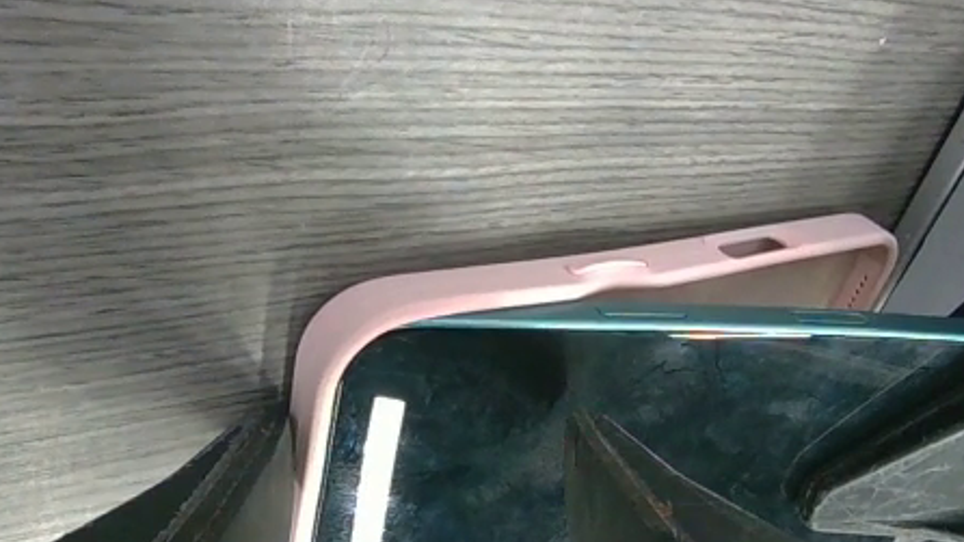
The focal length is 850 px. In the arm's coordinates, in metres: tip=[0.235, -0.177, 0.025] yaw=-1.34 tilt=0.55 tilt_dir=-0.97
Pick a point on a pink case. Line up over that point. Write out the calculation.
Pink case: pixel (815, 262)
Where the gripper would land: (430, 423)
Error right in the image: about 0.099 m
Error up in the image: about -0.001 m
Image right, in the arm's axes = (cos(yaw), sin(yaw)) = (cos(-1.34), sin(-1.34)) = (0.229, -0.973)
Image up, in the arm's axes = (-sin(yaw), cos(yaw)) = (0.973, 0.229)
Move = error right * image right + error up * image up = 0.099 * (0.229, -0.973) + (-0.001) * (0.973, 0.229) = (0.022, -0.097) m
Goal = tip + move = (0.235, -0.177) + (0.022, -0.097) = (0.257, -0.274) m
Length of the move = sqrt(0.022^2 + (-0.097)^2) = 0.099 m
Lined up to begin with (within 0.02 m)? 0.099 >= 0.02, so no
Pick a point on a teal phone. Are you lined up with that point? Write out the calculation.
Teal phone: pixel (584, 316)
Where the gripper would land: (430, 423)
Error right in the image: about 0.027 m
Error up in the image: about 0.017 m
Image right, in the arm's axes = (cos(yaw), sin(yaw)) = (cos(-1.34), sin(-1.34)) = (0.229, -0.973)
Image up, in the arm's axes = (-sin(yaw), cos(yaw)) = (0.973, 0.229)
Move = error right * image right + error up * image up = 0.027 * (0.229, -0.973) + 0.017 * (0.973, 0.229) = (0.023, -0.022) m
Goal = tip + move = (0.235, -0.177) + (0.023, -0.022) = (0.258, -0.199) m
Length of the move = sqrt(0.023^2 + (-0.022)^2) = 0.032 m
Lined up (within 0.02 m)? 0.032 >= 0.02, so no
